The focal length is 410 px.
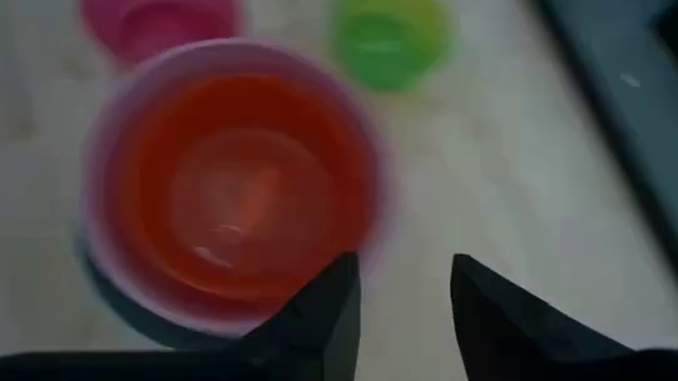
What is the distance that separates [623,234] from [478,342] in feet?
1.416

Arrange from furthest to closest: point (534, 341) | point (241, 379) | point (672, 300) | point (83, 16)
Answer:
point (672, 300) > point (83, 16) > point (534, 341) > point (241, 379)

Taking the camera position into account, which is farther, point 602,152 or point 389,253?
point 602,152

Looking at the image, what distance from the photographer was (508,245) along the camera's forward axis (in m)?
0.379

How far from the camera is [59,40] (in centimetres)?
34.5

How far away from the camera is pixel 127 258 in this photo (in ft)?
0.631

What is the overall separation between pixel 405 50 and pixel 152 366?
0.421 m

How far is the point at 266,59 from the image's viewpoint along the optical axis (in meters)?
0.233

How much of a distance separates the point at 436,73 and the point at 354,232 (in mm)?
255

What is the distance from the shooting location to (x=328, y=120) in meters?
0.245

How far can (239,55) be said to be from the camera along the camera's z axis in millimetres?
229

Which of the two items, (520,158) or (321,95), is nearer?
(321,95)

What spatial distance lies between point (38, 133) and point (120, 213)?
177 mm

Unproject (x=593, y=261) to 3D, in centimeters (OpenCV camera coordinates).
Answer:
(25.9, 7.2, 39.5)

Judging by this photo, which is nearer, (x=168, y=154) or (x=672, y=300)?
(x=168, y=154)

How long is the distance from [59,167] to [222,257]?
0.166 m

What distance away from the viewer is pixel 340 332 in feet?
0.240

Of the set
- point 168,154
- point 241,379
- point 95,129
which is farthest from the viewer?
point 168,154

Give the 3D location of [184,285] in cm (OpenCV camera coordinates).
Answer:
(-7.4, 4.6, 20.0)

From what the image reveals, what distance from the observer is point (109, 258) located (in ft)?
0.601

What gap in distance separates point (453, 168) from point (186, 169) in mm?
248

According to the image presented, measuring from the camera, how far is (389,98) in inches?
15.72

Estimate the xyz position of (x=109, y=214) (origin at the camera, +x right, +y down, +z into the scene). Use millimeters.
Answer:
(-107, 12, 196)
